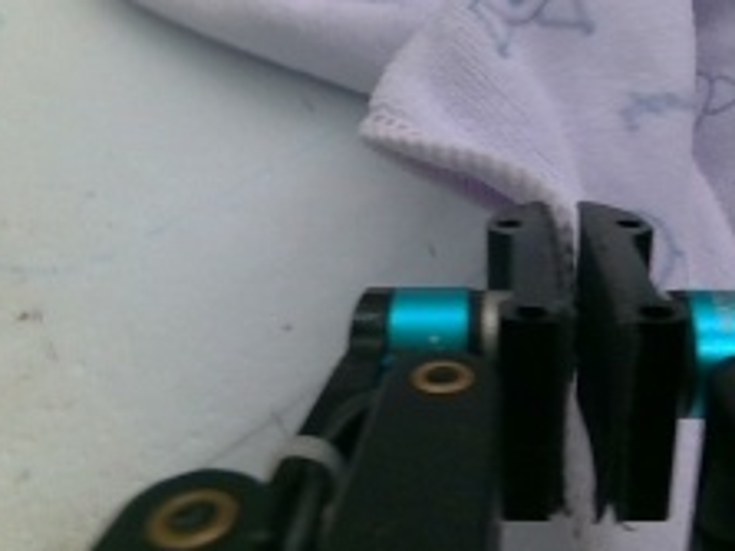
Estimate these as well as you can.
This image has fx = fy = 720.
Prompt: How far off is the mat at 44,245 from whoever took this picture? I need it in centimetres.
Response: Roughly 18.3 centimetres.

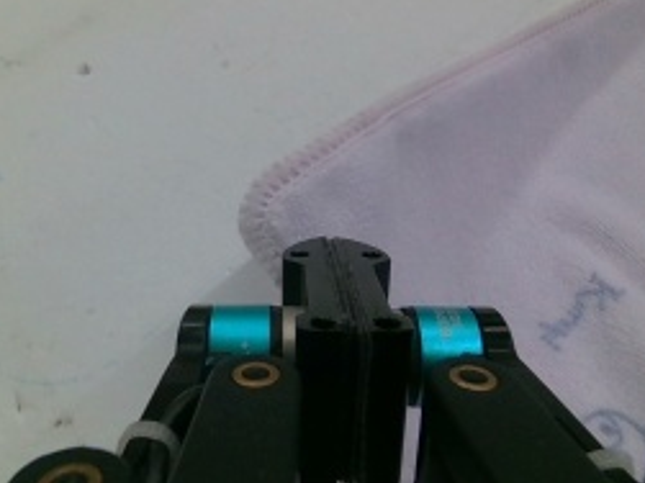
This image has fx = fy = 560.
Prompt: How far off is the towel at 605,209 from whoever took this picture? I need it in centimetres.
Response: Roughly 17.5 centimetres.

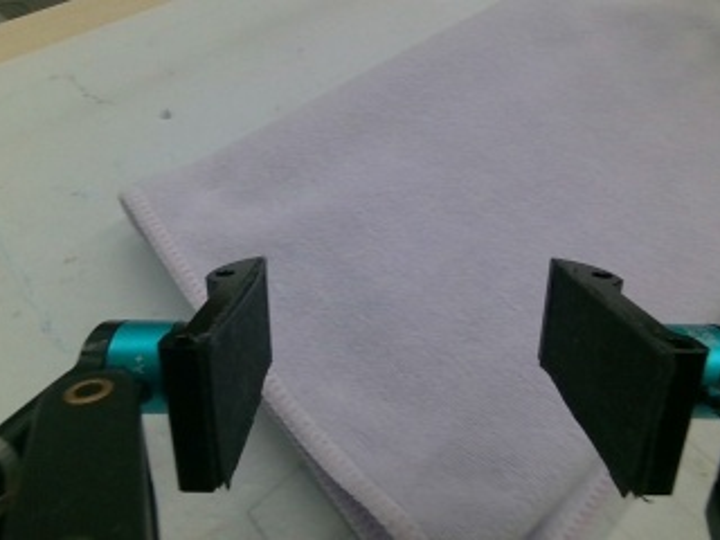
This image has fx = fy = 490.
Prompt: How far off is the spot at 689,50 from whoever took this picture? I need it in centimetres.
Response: Roughly 27.1 centimetres.

